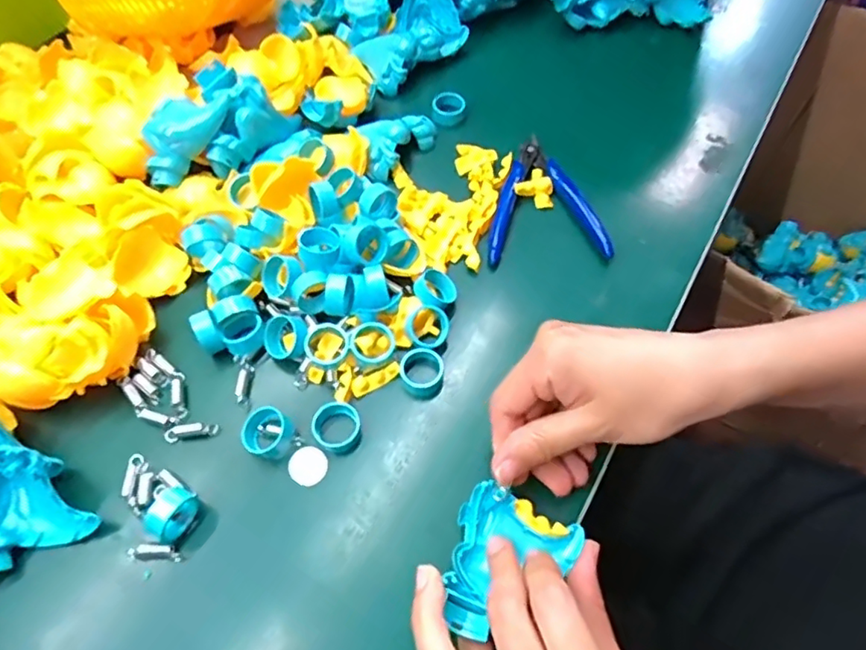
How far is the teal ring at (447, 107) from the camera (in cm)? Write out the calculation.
Edges: (449, 91), (449, 127)
Physical span ≈ 2.8 cm
Apparent span = 127 - 91 = 36 px
Focal length ≈ 570 px
Depth = focal length × physical span / apparent span = 570 × 2.8 / 36 = 44.3 cm
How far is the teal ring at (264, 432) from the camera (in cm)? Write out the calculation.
Edges: (240, 432), (294, 432)
Physical span ≈ 2.9 cm
Apparent span = 294 - 240 = 54 px
Depth = focal length × physical span / apparent span = 570 × 2.9 / 54 = 30.6 cm
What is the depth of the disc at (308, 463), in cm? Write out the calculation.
Edges: (308, 445), (308, 487)
Physical span ≈ 2.3 cm
Apparent span = 487 - 445 = 42 px
Depth = focal length × physical span / apparent span = 570 × 2.3 / 42 = 31.2 cm
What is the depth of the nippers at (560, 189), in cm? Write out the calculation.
Edges: (532, 136), (609, 260)
Physical span ≈ 10.1 cm
Apparent span = √((609 - 532)² + (260 - 136)²) = 146 px
Depth = focal length × physical span / apparent span = 570 × 10.1 / 146 = 39.4 cm
